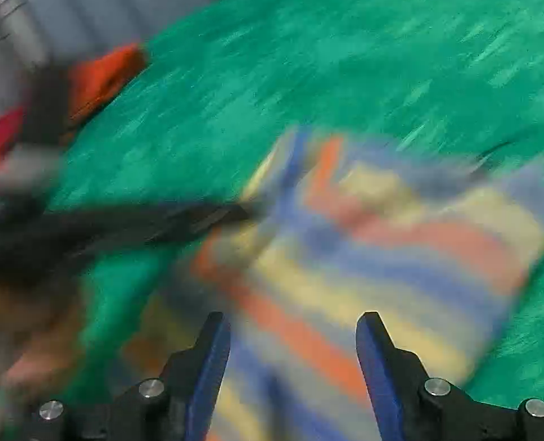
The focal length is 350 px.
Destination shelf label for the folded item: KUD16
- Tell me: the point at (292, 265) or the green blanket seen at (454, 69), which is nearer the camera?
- The point at (292, 265).
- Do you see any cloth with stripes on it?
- Yes, there is a striped cloth in view.
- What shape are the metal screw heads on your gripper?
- The screw heads are round.
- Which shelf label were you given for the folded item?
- KUD16
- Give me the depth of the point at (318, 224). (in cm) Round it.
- 22 centimetres.
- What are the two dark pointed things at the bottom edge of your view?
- They are the fingers of your gripper.
